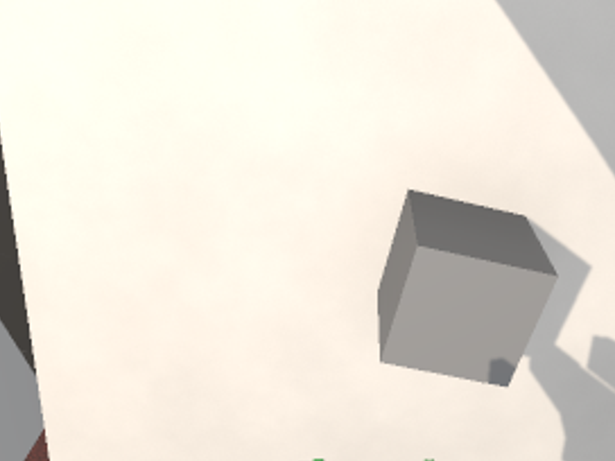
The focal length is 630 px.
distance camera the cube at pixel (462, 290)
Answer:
8.4 inches
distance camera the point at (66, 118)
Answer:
9.9 inches
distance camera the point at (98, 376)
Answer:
12.0 inches
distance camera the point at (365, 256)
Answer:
10.5 inches
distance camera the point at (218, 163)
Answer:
10.0 inches
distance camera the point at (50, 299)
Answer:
11.3 inches
